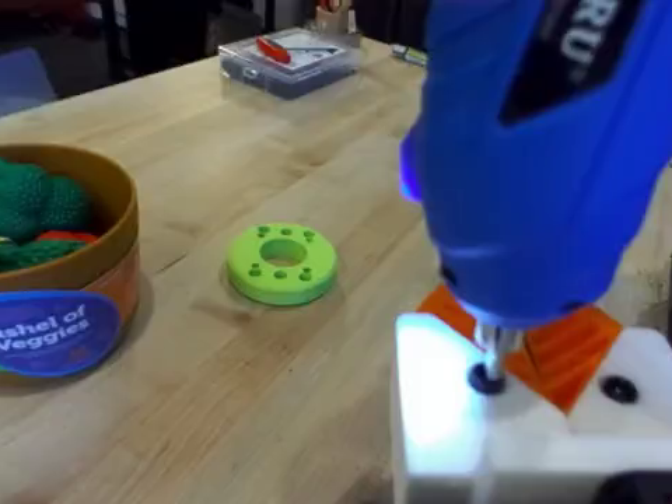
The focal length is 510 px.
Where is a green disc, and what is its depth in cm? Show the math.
Pixel: (282, 254)
Edges: (226, 263), (336, 263)
Apparent size = 336 - 226 = 110 px
True size ≈ 8.6 cm
Depth = focal length × true size / apparent size = 510 × 8.6 / 110 = 39.9 cm
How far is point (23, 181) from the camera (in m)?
0.31
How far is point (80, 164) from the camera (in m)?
0.34
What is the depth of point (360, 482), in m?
0.29
